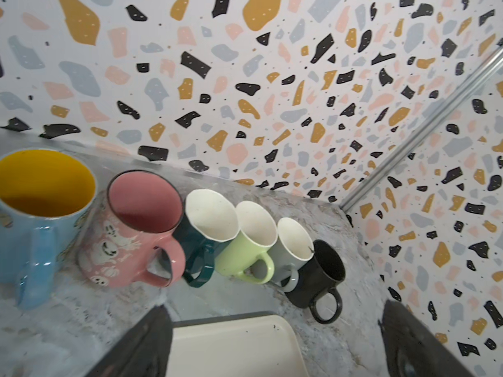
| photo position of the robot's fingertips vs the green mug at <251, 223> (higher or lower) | lower |
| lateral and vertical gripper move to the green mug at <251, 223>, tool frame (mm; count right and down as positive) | -41, 211 |
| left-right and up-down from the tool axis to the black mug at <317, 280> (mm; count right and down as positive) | 73, 302 |
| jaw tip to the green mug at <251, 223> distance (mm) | 385 |
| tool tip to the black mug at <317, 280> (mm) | 424 |
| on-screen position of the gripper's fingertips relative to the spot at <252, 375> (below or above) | above |
